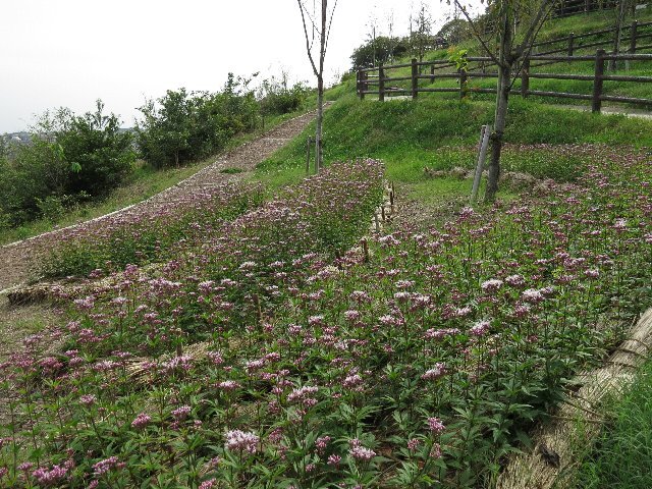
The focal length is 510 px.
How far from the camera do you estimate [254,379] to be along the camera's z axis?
14.1ft

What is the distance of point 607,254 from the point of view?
18.3ft

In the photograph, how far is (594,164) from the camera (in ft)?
36.5

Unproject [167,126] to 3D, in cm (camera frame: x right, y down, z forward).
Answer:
(-876, -650, 2819)

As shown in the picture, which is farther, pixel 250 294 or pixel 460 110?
pixel 460 110

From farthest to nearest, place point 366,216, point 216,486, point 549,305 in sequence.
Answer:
point 366,216
point 549,305
point 216,486

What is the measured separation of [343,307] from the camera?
534cm

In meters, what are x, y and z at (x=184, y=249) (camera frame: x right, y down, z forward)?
(-2.40, 0.08, 8.66)

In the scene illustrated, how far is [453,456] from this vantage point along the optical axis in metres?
3.36

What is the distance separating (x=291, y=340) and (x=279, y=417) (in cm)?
97

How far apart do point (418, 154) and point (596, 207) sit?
10.7m

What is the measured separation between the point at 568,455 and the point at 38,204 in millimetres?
23339

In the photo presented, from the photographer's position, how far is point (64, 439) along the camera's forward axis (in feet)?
13.1

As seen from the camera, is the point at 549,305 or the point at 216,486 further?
the point at 549,305

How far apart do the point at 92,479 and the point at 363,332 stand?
242 centimetres

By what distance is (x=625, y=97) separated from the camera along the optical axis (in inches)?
618

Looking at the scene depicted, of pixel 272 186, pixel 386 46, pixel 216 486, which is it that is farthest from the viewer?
pixel 386 46

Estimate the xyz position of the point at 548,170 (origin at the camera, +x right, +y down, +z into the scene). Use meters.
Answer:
(5.33, -1.77, 12.20)

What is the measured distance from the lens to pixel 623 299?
16.4ft

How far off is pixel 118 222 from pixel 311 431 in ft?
29.2

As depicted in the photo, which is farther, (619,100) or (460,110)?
(460,110)

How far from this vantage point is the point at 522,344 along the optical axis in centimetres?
385

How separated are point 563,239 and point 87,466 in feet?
17.4
